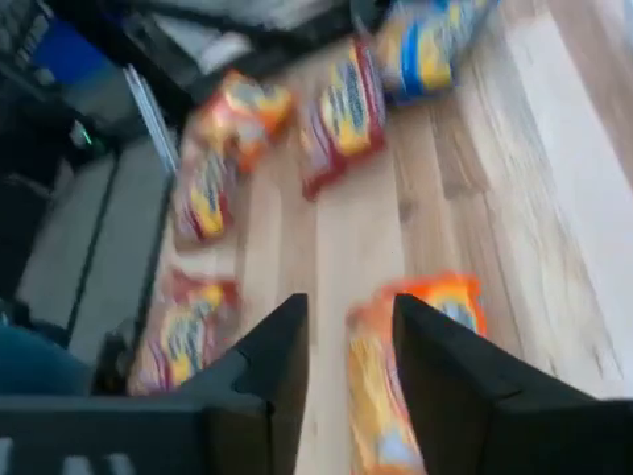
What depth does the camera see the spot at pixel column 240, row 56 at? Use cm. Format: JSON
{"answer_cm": 64.2}

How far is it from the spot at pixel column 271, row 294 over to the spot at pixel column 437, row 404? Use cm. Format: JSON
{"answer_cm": 36.5}

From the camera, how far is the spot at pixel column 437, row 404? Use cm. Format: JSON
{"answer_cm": 7.6}

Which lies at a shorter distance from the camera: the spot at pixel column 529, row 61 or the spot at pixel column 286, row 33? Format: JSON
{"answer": "spot at pixel column 529, row 61"}

